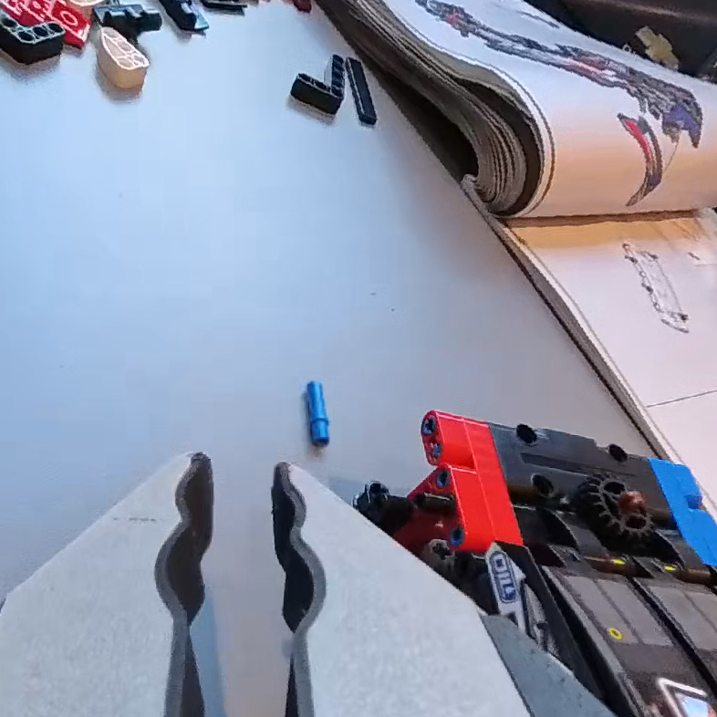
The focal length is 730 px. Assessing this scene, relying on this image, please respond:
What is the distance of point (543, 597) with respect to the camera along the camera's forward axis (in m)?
0.149

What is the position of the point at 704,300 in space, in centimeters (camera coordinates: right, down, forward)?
(17.0, -2.0, 42.2)

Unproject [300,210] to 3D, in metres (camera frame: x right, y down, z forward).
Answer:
(-0.025, -0.053, 0.314)

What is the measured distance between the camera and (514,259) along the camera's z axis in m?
0.370

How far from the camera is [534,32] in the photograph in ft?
1.659

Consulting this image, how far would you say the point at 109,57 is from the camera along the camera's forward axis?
30.7 centimetres

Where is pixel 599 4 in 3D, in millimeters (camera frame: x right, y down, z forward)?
(161, -233, 634)

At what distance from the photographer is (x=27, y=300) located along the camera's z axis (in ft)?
0.705

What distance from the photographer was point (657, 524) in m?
0.211

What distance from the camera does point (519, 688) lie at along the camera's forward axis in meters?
0.081

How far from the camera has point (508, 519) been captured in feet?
0.581

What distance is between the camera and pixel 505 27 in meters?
0.497
